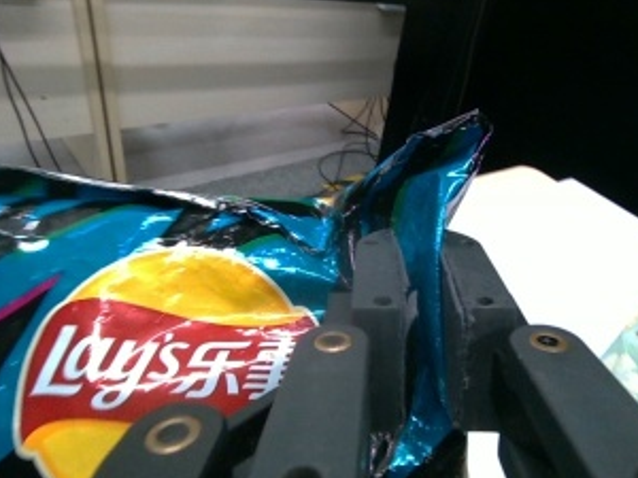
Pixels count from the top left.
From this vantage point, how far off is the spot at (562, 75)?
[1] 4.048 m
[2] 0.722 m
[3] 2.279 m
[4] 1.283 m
[4] 1.283 m
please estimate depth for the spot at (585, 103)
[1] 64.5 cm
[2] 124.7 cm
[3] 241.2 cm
[2] 124.7 cm
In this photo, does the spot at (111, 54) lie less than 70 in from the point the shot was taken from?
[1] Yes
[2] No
[1] Yes
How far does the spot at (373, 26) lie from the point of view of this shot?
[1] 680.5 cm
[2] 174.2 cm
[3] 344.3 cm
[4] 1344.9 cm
[2] 174.2 cm
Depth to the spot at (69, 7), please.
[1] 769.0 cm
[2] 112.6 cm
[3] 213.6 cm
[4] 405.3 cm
[2] 112.6 cm
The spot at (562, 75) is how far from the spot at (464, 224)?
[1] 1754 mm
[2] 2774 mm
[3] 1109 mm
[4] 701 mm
[3] 1109 mm
